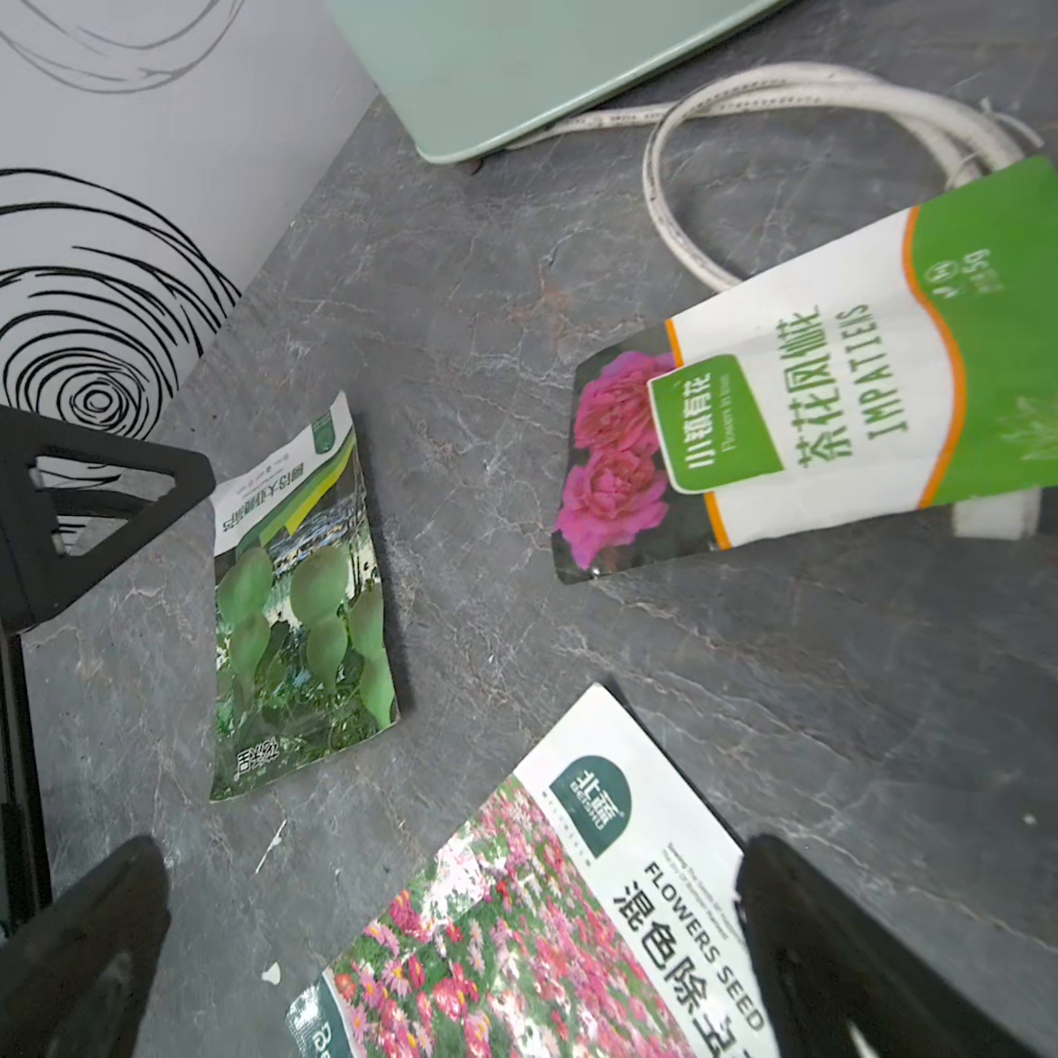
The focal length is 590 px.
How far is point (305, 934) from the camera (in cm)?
23.8
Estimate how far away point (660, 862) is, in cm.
17.7
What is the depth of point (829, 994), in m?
0.07
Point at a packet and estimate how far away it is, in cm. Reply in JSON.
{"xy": [306, 696], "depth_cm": 27.8}
